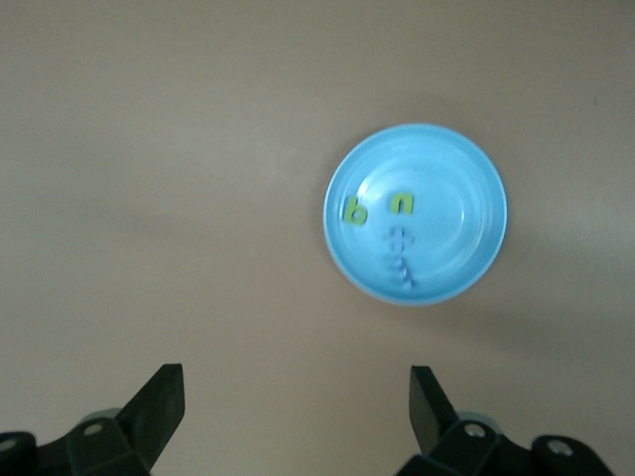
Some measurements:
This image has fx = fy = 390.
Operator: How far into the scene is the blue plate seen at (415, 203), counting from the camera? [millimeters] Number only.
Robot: 446
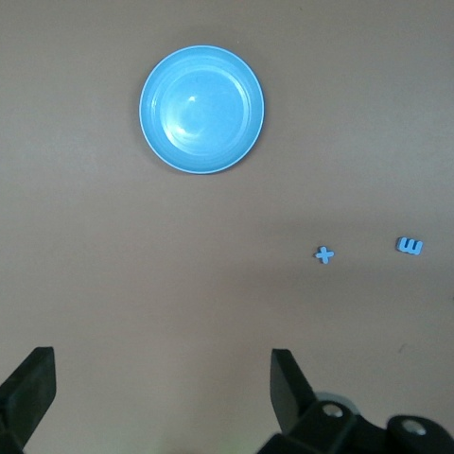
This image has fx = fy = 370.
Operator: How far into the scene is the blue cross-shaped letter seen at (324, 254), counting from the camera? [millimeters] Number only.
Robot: 629
